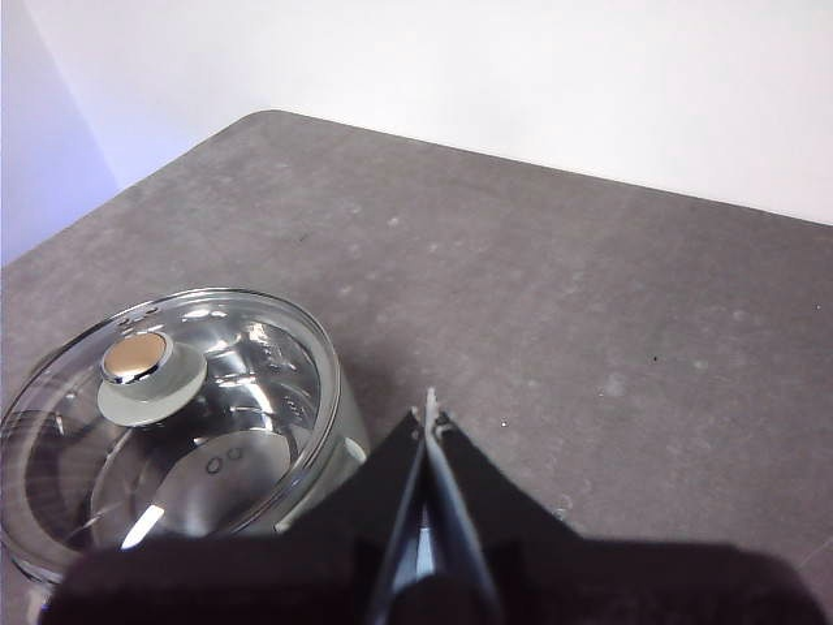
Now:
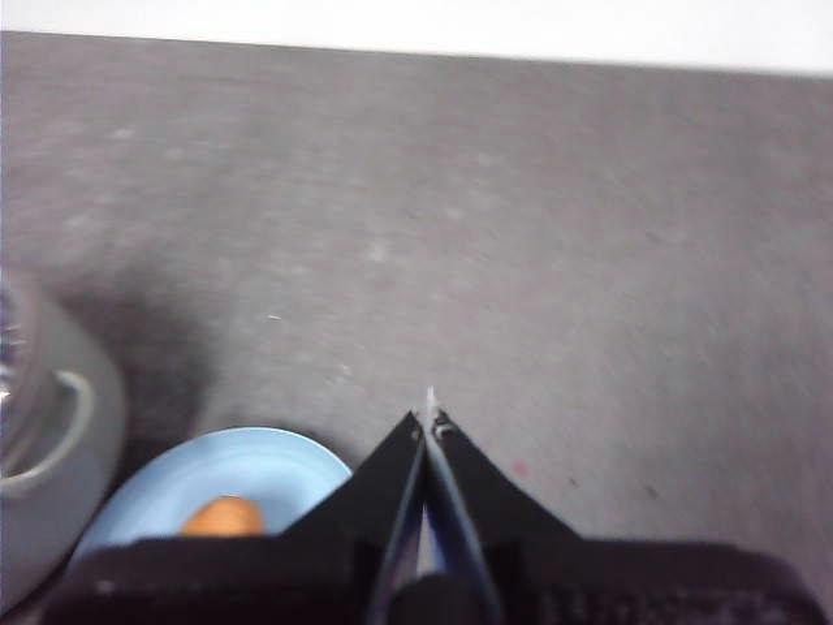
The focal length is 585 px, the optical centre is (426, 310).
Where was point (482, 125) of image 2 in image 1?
[739, 278]
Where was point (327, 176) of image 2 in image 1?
[570, 297]
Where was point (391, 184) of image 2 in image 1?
[634, 319]
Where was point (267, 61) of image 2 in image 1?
[526, 179]
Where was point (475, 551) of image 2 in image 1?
on the gripper
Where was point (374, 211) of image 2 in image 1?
[614, 343]
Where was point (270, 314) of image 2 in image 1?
[500, 421]
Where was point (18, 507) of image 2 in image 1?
hidden
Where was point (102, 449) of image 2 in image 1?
hidden
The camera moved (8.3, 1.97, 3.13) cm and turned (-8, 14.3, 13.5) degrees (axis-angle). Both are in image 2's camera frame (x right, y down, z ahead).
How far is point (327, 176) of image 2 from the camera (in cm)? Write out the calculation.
Match in image 1: (570, 297)
Lens distortion: small
With the camera's turn undone = (570, 297) rotated by (8, -14.3, -13.5) degrees = (407, 200)
Shift in x = 407 - 327 = 80 px
Pixels from centre = 407 - 426 = -19 px
Depth = (focal length * move right - pixels from centre * move ahead) / shift = (585 * 8.3 - (-19) * 3.13) / 80 = (4855.5 - (-59.47)) / 80 = 4914.97 / 80 = 61.4 cm
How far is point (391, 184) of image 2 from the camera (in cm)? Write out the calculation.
Match in image 1: (634, 319)
Lens distortion: small
With the camera's turn undone = (634, 319) rotated by (8, -14.3, -13.5) degrees = (470, 209)
Shift in x = 470 - 391 = 79 px
Pixels from centre = 470 - 426 = 44 px
Depth = (focal length * move right - pixels from centre * move ahead) / shift = (585 * 8.3 - 44 * 3.13) / 79 = (4855.5 - 137.72) / 79 = 4717.78 / 79 = 59.7 cm
